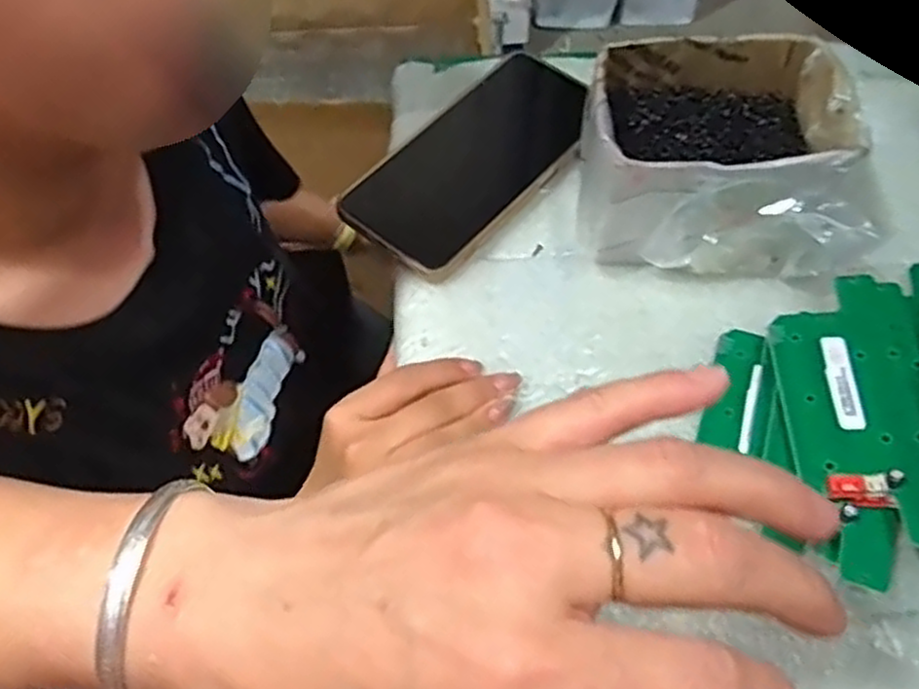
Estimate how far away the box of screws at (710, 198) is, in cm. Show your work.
Edges: (580, 151), (869, 151)
True size: about 15.1 cm
Apparent size = 869 - 580 = 289 px
Focal length: about 770 px
Distance = focal length * true size / apparent size = 770 * 15.1 / 289 = 40.2 cm
